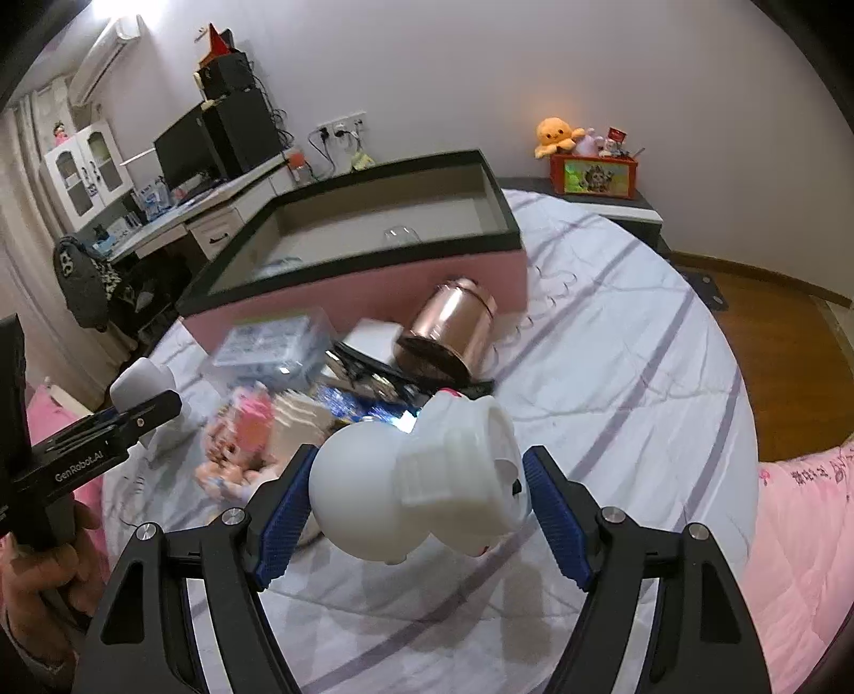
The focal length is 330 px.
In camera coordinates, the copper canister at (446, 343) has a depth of 6.4 in.
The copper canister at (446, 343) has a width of 1.6 in.
